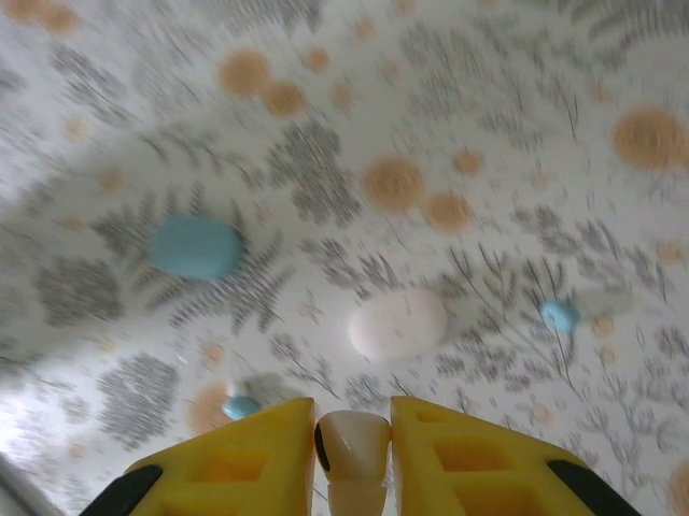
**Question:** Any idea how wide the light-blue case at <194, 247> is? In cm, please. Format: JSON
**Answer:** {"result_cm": 4.1}

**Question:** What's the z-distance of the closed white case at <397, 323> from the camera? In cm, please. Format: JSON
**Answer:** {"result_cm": 24.9}

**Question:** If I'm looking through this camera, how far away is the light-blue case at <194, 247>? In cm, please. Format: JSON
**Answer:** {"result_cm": 27.4}

